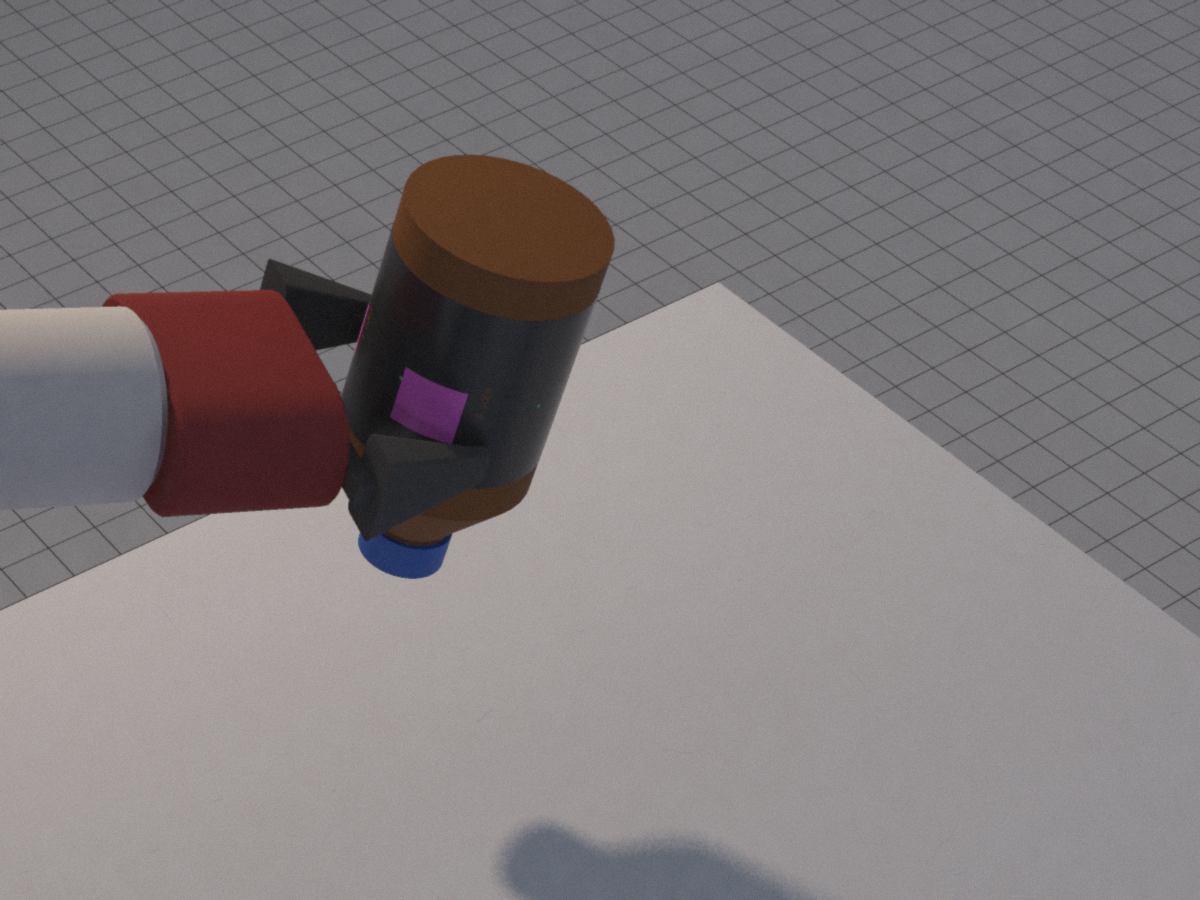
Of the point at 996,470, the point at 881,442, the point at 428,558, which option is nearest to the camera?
the point at 428,558

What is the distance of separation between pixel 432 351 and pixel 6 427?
0.447ft

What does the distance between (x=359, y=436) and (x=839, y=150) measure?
2.15m

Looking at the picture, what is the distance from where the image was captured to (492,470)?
93.7 centimetres

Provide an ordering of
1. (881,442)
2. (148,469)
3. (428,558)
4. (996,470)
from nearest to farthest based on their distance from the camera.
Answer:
(148,469), (428,558), (881,442), (996,470)

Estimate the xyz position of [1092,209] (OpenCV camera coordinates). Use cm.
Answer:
(49.8, -24.3, 295.8)

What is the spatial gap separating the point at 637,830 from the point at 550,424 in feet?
0.51

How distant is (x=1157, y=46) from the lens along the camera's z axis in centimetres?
320.1

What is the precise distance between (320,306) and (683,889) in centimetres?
23.1

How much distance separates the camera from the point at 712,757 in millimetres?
1038

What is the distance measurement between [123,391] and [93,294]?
6.640 feet

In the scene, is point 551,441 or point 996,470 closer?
point 551,441

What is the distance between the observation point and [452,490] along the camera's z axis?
92.0cm

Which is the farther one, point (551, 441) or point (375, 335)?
point (551, 441)

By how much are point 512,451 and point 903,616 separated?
0.726 ft

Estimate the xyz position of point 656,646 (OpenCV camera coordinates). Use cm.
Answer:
(2.1, 7.3, 108.3)

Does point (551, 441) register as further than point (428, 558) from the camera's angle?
Yes

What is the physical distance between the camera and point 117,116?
122.24 inches

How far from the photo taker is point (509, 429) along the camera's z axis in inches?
36.54

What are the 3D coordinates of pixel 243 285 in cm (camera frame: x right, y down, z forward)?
(-34.9, -16.1, 286.6)

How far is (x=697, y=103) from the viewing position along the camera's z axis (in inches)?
122.73

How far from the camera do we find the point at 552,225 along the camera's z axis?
3.017 feet

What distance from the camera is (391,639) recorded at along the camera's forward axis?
108.7 centimetres
